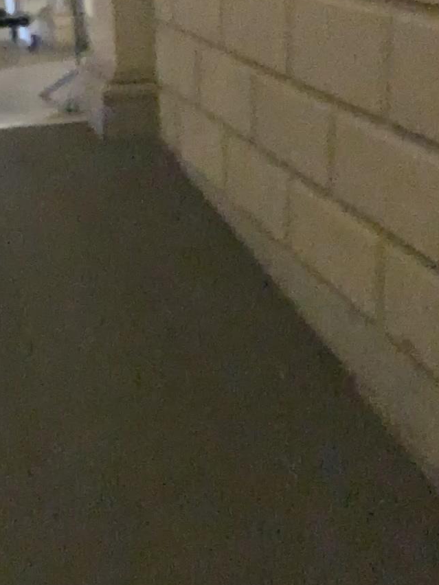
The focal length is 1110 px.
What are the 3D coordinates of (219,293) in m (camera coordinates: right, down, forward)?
(0.00, 0.00, 3.50)

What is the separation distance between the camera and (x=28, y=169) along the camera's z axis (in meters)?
4.55

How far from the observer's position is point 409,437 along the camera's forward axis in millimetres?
2716

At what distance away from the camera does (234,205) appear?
3.91 meters

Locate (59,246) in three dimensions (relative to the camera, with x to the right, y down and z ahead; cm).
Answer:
(-55, -16, 382)

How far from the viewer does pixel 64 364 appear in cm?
308

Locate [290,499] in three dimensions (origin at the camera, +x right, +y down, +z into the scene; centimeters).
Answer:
(16, 46, 252)

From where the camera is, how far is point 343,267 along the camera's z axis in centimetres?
301

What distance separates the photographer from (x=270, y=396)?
9.65 ft

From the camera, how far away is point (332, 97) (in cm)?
294

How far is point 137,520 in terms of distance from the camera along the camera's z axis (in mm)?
2455

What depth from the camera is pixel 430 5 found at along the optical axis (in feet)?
7.72
